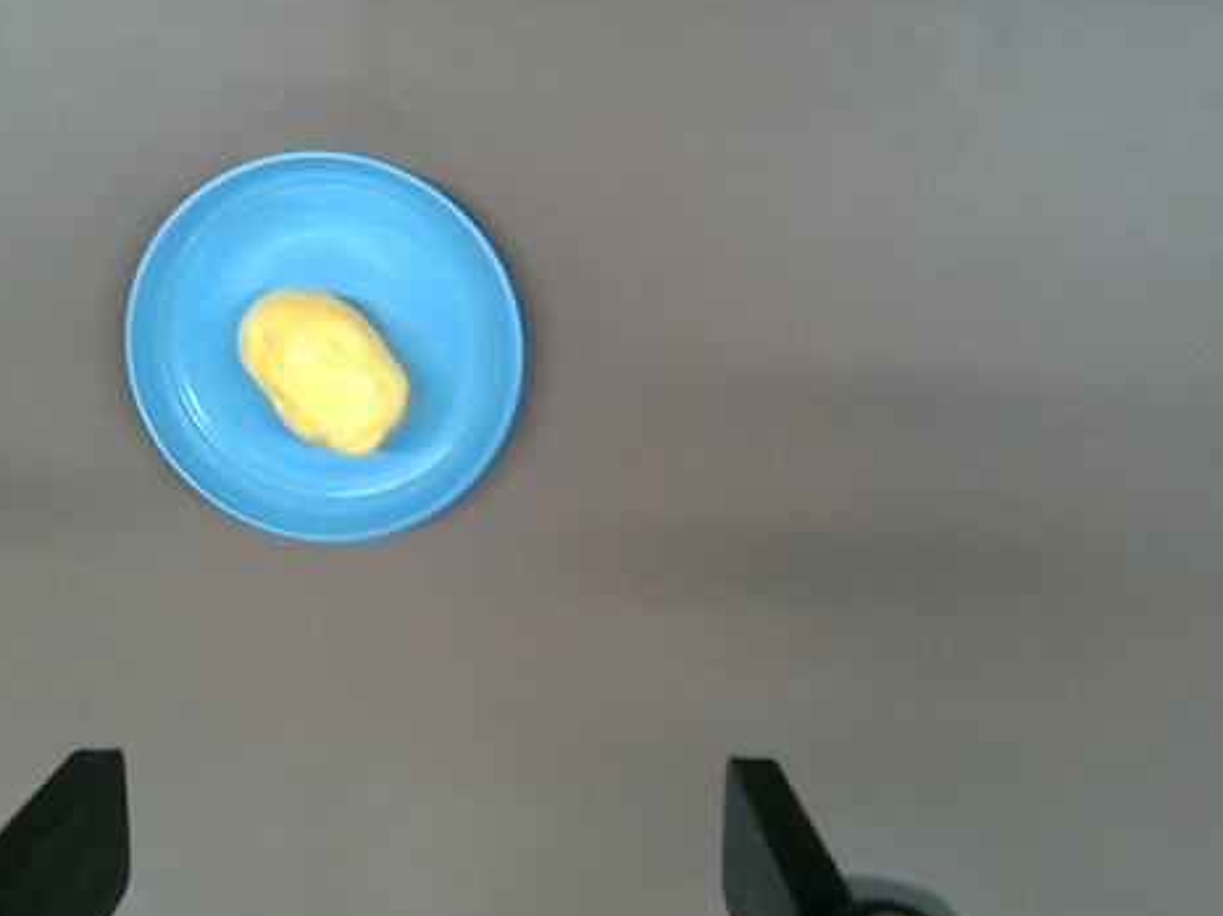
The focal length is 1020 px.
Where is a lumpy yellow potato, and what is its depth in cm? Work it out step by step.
Position in the image: (327, 372)
Opposite edges: (272, 293), (378, 444)
Size in pixels = sqrt((378 - 272)**2 + (444 - 293)**2) = 184 px
True size ~ 8.8 cm
Depth = focal length * true size / size in pixels = 1020 * 8.8 / 184 = 48.8 cm
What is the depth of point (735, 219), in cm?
51.6
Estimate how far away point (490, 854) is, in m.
0.598
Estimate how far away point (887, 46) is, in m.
0.497
